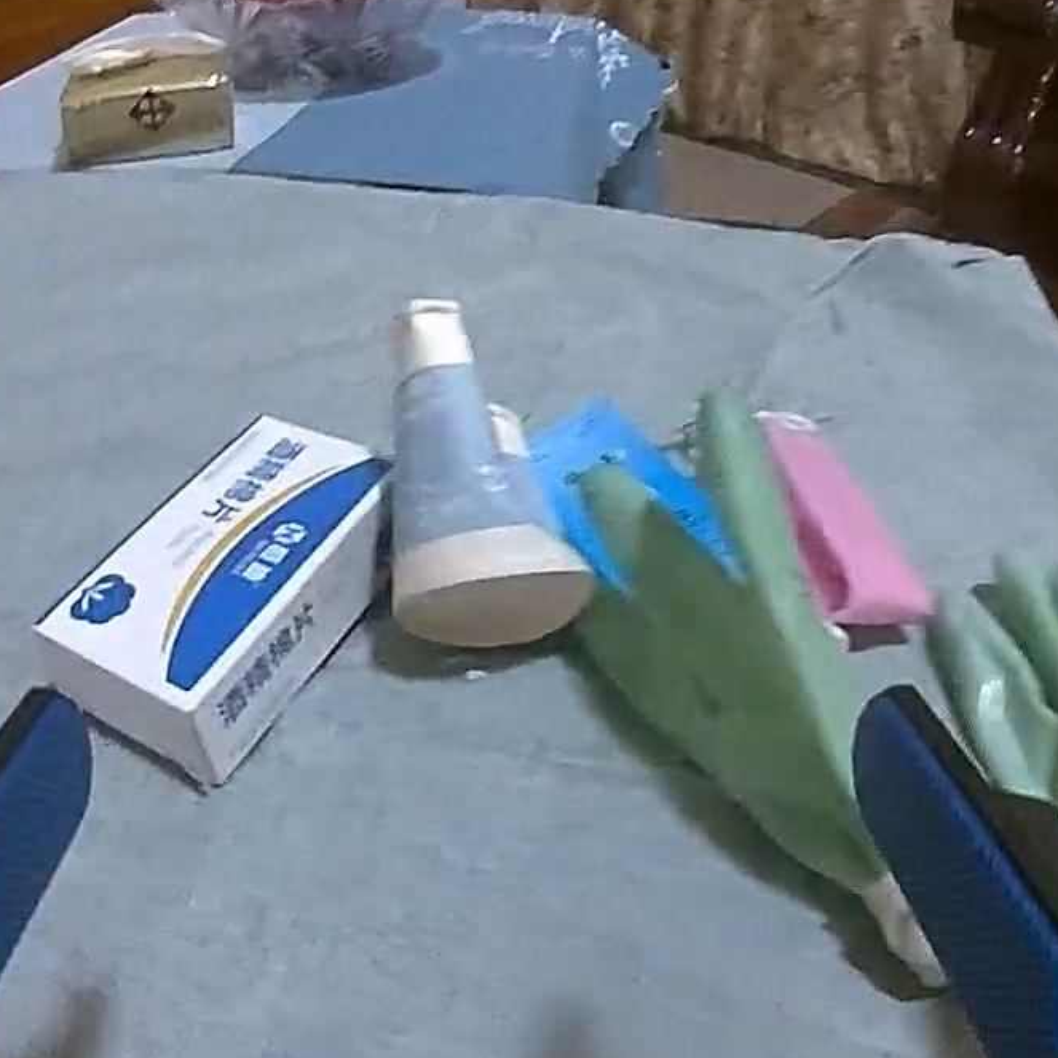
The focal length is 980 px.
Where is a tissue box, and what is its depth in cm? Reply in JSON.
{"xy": [187, 640], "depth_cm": 22.6}
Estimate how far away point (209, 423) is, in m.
0.36
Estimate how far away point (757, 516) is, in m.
0.20
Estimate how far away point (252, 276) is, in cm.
45.9
